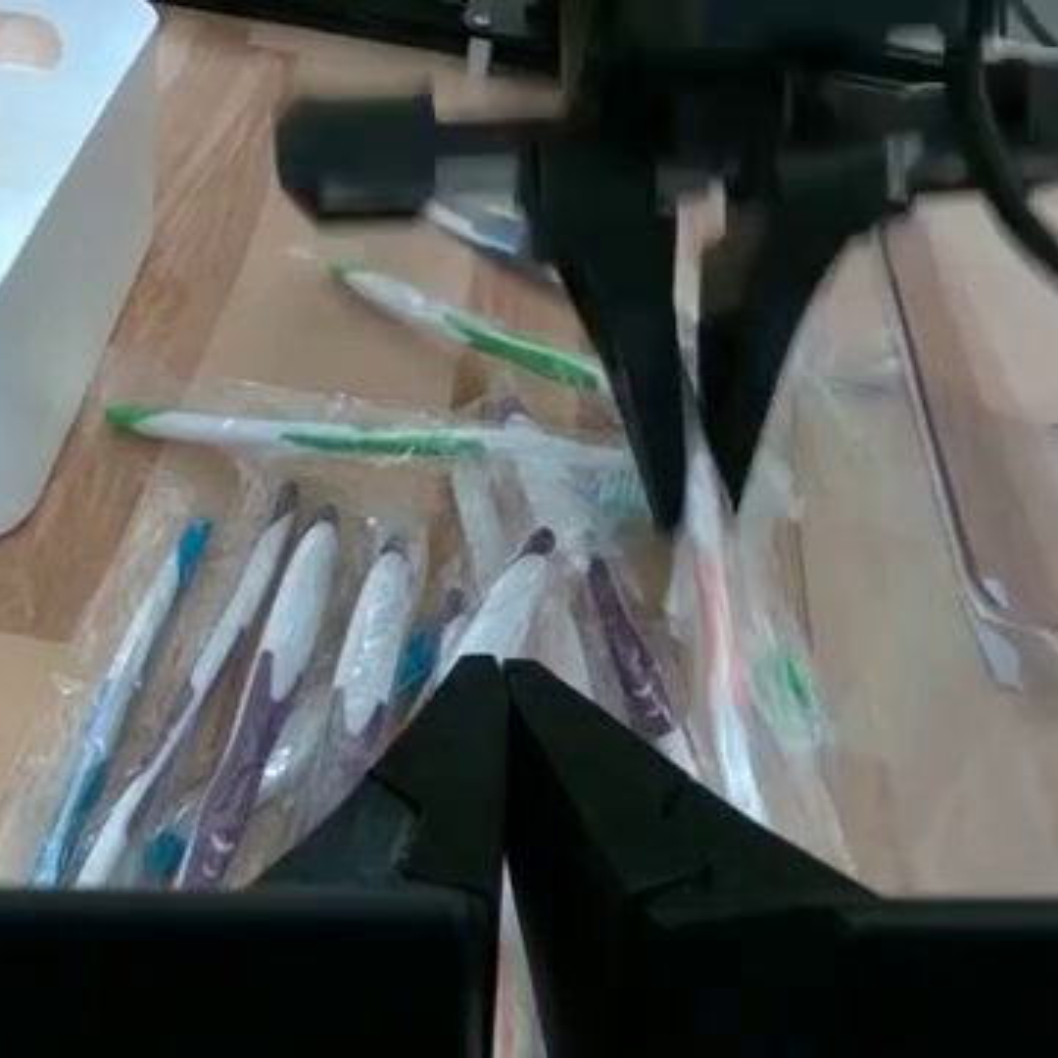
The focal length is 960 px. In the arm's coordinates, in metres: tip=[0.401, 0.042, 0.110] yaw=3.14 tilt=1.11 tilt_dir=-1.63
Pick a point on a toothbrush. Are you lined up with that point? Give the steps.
Toothbrush: pixel (265, 559)
Going straight down, the gripper lands at: (394, 1017)
Gap right in the image ~ -0.038 m
Gap up in the image ~ 0.113 m
Image right, in the arm's axes = (cos(yaw), sin(yaw)) = (cos(3.14), sin(3.14)) = (-1.000, 0.002)
Image up, in the arm's axes = (-sin(yaw), cos(yaw)) = (-0.002, -1.000)
Move = gap right * image right + gap up * image up = -0.038 * (-1.000, 0.002) + 0.113 * (-0.002, -1.000) = (0.038, -0.113) m
Target = tip + move = (0.401, 0.042) + (0.038, -0.113) = (0.439, -0.071) m
Distance to move = sqrt(0.038**2 + (-0.113)**2) = 0.119 m
Lined up (within 0.02 m)? 0.119 >= 0.02, so no
